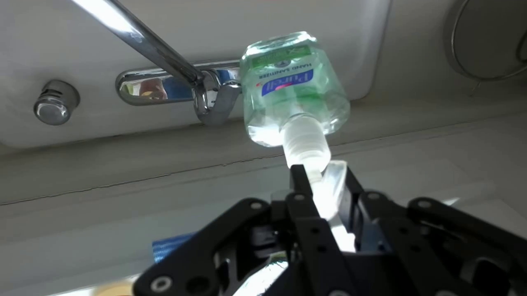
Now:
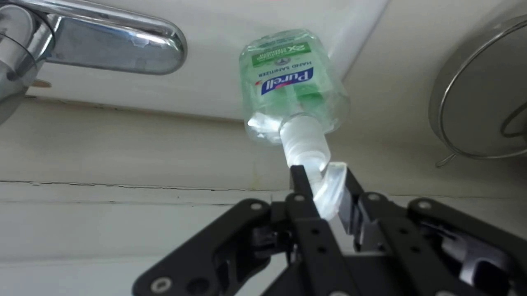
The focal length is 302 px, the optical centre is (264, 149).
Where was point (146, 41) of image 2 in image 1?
hidden
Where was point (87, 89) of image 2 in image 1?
[233, 111]
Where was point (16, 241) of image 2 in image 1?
[230, 193]
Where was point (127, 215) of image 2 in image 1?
[278, 172]
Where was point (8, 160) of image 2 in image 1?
[209, 157]
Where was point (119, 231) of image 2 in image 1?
[277, 180]
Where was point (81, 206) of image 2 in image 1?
[252, 173]
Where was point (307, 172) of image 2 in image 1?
moved
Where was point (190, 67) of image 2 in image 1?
hidden
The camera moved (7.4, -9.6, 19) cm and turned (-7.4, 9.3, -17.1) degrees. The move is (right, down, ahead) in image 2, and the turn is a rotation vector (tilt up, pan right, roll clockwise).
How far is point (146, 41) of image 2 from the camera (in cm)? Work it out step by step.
Same point in image 1: hidden, so can't triangulate
Depth: about 27.8 cm
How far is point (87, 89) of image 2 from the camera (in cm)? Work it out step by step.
Same point in image 1: (233, 111)
Lens distortion: small
With the camera's turn undone = (233, 111) rotated by (7.4, -9.3, 17.1) degrees = (201, 54)
Shift in x = 201 - 87 = 114 px
Pixels from centre = 201 - 264 = -63 px
Depth = (focal length * move right - pixels from centre * move ahead) / shift = (302 * 7.4 - (-63) * 19) / 114 = (2234.8 - (-1197)) / 114 = 3431.8 / 114 = 30.1 cm
